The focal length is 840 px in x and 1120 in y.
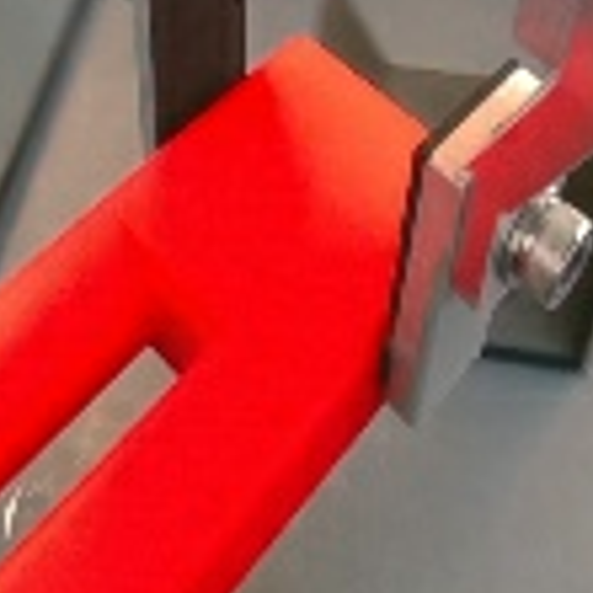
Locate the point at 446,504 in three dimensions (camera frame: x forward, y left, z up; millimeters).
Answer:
(267, -47, -50)

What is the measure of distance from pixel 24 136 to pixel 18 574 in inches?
10.53

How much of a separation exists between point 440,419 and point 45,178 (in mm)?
178

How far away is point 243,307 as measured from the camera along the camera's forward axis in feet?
0.45

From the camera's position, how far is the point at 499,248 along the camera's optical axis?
0.12m

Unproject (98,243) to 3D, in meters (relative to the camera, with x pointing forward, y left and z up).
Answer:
(0.144, 0.034, 0.007)

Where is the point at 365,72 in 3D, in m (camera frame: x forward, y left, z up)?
(0.359, -0.028, 0.069)

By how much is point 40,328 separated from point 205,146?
41 mm

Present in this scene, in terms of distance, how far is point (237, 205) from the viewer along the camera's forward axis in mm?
149

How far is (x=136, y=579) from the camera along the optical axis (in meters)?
0.11

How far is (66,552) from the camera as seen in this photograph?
11.4 cm

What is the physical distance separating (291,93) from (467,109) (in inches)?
2.19

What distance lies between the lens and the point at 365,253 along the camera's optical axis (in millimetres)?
145

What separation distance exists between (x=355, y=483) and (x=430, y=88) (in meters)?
0.16

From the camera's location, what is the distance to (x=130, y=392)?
28.7cm

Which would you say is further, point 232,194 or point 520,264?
point 232,194

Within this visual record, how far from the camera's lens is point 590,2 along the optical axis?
103 millimetres

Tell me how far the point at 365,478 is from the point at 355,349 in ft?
0.46

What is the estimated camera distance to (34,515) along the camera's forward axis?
0.26 meters
